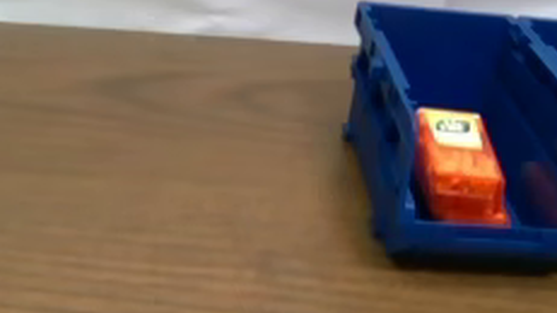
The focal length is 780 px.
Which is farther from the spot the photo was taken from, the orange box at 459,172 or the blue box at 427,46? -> The blue box
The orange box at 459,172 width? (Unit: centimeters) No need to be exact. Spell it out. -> Four centimetres
